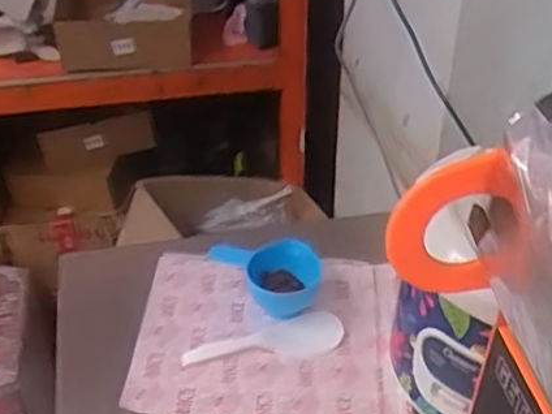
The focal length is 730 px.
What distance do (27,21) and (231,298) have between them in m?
1.099

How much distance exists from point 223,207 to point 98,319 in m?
0.602

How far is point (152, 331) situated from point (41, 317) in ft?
3.077

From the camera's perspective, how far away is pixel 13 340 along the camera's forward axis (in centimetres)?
159.9

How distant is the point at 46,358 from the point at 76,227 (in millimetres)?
356

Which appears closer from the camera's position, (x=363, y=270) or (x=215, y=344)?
(x=215, y=344)

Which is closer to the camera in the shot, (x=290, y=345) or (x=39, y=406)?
(x=290, y=345)

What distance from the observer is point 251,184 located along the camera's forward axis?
1.684 metres

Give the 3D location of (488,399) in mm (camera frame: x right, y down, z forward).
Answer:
(110, 99, 370)

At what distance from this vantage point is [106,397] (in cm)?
76.7

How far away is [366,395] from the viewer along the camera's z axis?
767 millimetres

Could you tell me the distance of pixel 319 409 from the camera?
0.760 metres

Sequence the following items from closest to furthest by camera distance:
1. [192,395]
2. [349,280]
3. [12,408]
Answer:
[192,395], [349,280], [12,408]

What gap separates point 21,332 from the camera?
1.643 metres

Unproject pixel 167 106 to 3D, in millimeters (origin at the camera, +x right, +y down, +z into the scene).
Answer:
(-246, -225, 1671)

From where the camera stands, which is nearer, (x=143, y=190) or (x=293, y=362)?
(x=293, y=362)

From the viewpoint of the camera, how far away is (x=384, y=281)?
36.33 inches

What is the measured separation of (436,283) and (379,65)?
3.925ft

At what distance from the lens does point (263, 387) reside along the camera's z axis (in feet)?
2.578

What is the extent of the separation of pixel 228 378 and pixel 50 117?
1.109m

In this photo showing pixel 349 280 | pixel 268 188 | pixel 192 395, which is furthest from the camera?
pixel 268 188

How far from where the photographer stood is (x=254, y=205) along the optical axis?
1701mm

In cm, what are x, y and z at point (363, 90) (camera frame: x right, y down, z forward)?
(17.4, -22.9, 147.6)
